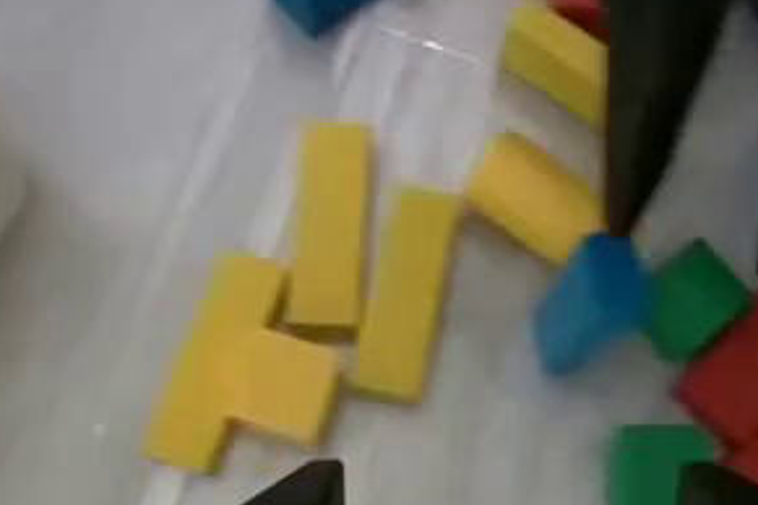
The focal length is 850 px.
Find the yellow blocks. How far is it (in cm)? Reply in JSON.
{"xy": [326, 303], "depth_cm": 28.9}
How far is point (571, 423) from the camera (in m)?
0.300
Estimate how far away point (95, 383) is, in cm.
29.5
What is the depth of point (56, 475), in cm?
28.8
